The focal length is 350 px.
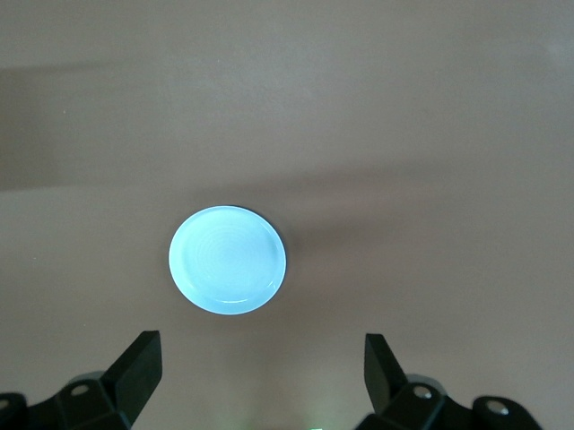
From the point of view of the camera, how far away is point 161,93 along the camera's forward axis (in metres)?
0.505

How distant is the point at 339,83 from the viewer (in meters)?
0.503

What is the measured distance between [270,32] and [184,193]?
0.267m

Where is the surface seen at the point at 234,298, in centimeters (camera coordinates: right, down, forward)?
(-9.2, 13.8, 58.1)

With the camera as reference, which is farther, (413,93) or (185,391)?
(185,391)

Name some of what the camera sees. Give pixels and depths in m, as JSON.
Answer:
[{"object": "plate", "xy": [228, 261], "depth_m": 0.565}]

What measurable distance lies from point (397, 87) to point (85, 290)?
23.51 inches

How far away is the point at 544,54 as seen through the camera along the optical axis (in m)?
0.495

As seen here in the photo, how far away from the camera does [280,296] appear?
0.588 m

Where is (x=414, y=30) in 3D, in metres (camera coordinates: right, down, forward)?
(0.177, -0.264, 0.486)

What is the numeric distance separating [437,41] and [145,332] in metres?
0.529

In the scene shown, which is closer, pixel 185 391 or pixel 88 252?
pixel 88 252

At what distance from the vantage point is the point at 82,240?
55.9cm

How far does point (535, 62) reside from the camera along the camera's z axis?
498 millimetres

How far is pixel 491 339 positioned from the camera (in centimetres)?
60.9

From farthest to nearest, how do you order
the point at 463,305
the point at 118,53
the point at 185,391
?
the point at 185,391, the point at 463,305, the point at 118,53

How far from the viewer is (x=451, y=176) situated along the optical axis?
53.7 centimetres

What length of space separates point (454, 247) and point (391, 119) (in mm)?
234
